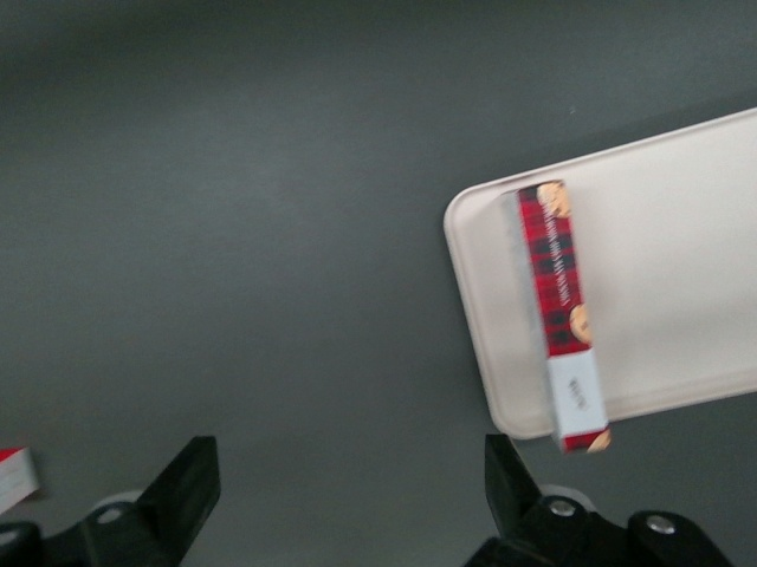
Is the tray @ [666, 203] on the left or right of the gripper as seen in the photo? right
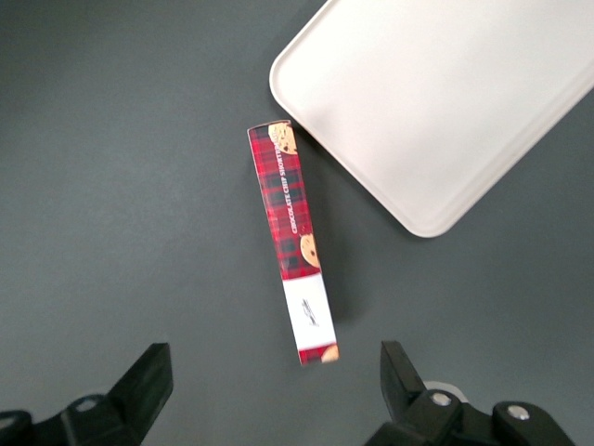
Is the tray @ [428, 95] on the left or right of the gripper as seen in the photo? right
